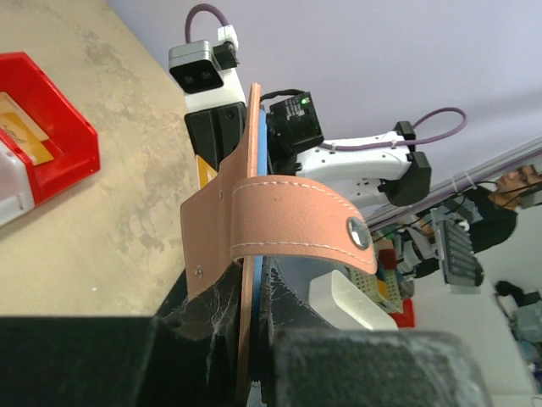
The 3D distance between the point at [162, 165] and the point at [479, 349] comes to 114.8 in.
From the lens, the point at [291, 29] is about 29.0 in away.
A string stretched from the point at [157, 170] to the point at [384, 252] would measure 33.6 in.
In this photo, of the point at [384, 252] and the point at [162, 165], the one closer to the camera is the point at [162, 165].
Between the point at [479, 349] and the point at [119, 103], the nearer to the camera turns out to be the point at [119, 103].
Of the point at [296, 98] and the point at [157, 170], the one in front from the camera's view is the point at [296, 98].
The vector from the point at [296, 98] to the point at [119, 103] has a length of 17.2 in.
